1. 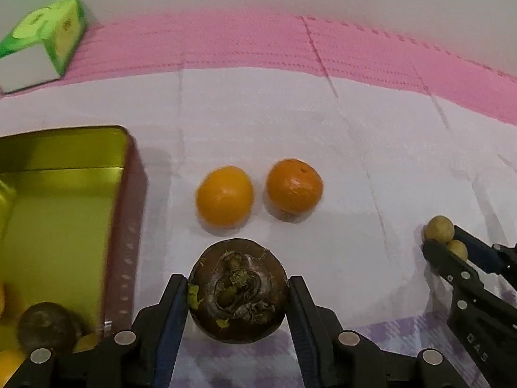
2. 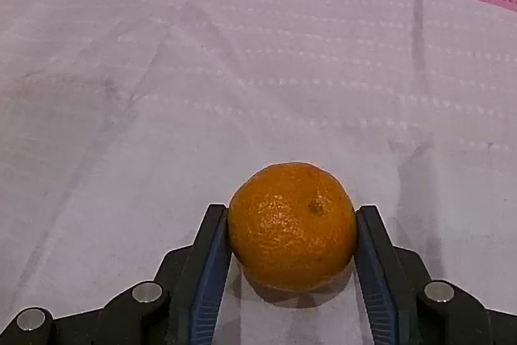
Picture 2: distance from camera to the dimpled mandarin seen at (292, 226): 10.2 centimeters
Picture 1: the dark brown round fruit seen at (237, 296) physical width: 3.8 centimeters
